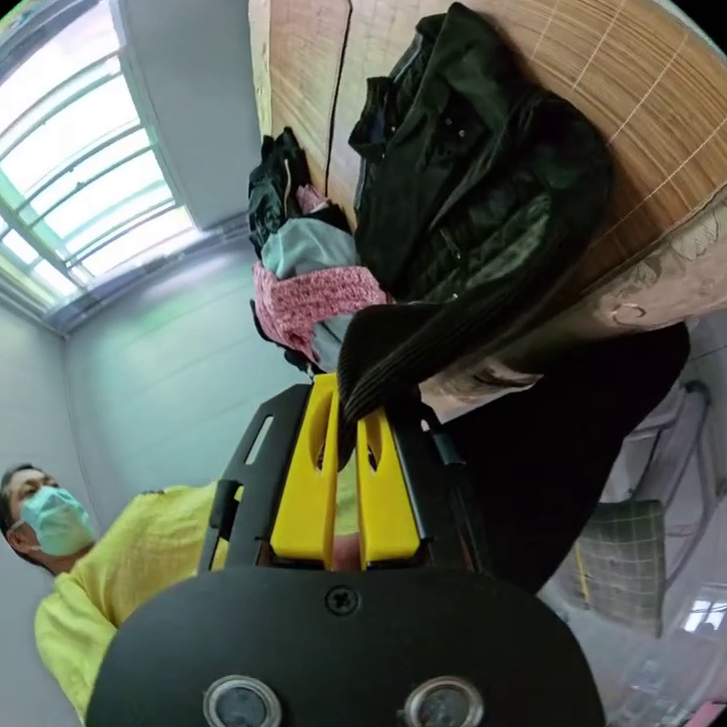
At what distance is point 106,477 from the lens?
1.916 meters

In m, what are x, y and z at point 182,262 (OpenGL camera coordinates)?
(-1.985, 1.155, -2.600)

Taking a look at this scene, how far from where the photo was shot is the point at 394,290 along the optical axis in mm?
748

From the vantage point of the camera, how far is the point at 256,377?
2531 mm

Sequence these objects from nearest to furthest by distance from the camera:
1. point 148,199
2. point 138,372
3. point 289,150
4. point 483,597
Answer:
point 483,597 < point 289,150 < point 148,199 < point 138,372

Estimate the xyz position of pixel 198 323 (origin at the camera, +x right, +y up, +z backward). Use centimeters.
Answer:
(-169.4, 43.4, -256.3)

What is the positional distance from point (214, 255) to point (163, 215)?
2.441 ft

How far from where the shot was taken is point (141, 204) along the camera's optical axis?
191.8 centimetres

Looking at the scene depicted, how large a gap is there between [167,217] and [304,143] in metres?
2.287

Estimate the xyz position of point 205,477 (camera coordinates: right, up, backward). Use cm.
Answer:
(-147.5, -104.3, -220.2)

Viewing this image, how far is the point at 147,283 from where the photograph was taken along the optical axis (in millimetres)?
2529

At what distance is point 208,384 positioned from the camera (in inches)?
95.81

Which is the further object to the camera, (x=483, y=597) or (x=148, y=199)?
(x=148, y=199)

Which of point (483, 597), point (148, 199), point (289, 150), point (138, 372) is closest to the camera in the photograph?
point (483, 597)

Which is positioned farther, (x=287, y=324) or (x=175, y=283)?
(x=175, y=283)

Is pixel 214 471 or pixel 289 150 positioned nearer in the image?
pixel 289 150

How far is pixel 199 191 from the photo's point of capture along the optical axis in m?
2.038

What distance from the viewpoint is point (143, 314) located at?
2.455 m

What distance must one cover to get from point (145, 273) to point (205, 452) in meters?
2.059

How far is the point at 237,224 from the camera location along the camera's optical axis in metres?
2.563

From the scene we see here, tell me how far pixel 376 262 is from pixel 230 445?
2224mm

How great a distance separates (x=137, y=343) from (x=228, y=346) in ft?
3.546

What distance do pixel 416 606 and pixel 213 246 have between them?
11.022ft
